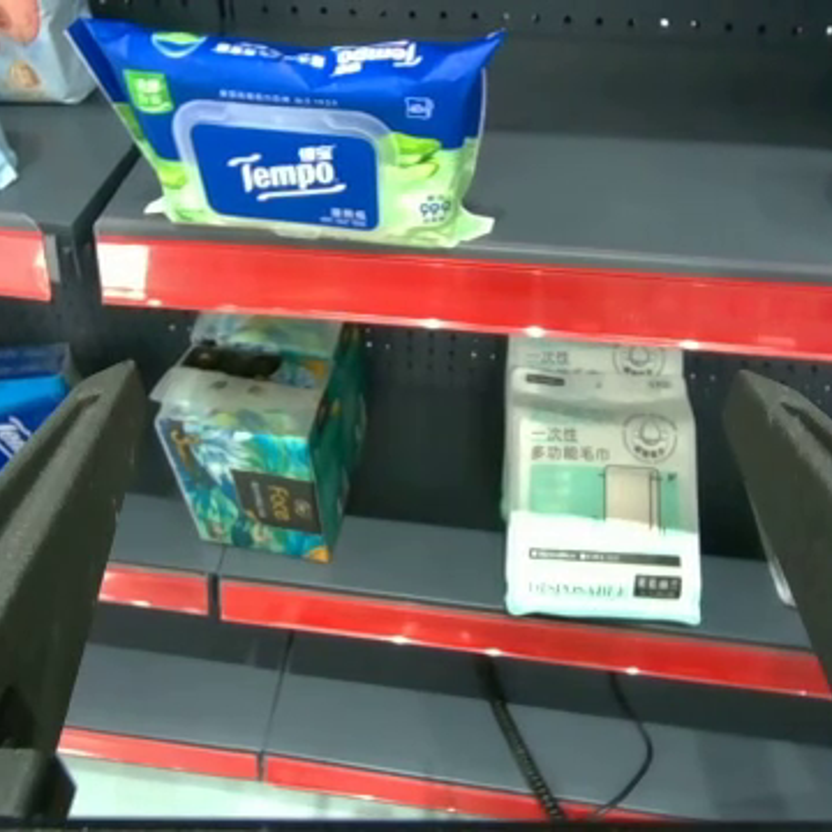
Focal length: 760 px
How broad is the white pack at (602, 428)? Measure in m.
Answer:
0.163 m
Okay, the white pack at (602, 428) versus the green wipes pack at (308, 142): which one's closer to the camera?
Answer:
the green wipes pack
